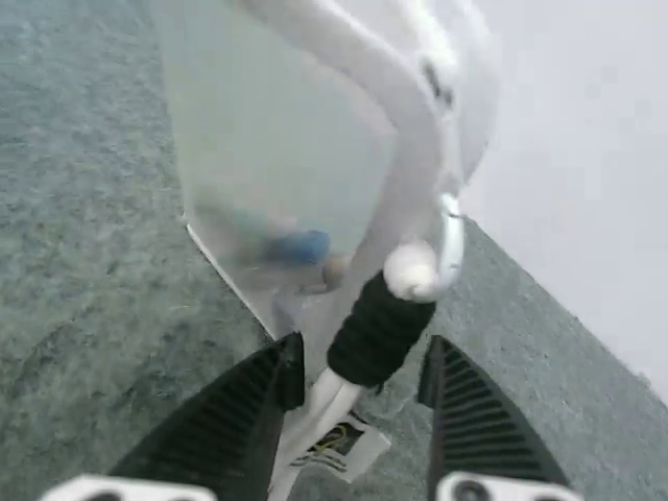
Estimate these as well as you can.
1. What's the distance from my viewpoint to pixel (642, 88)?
Roughly 32.7 cm.
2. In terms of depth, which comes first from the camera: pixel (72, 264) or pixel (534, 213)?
Pixel (72, 264).
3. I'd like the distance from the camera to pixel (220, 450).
Roughly 8.6 cm.
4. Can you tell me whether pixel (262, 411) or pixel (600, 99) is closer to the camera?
Pixel (262, 411).
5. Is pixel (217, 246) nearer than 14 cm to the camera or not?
No.
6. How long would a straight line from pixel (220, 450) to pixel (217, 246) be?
Roughly 17.6 cm.
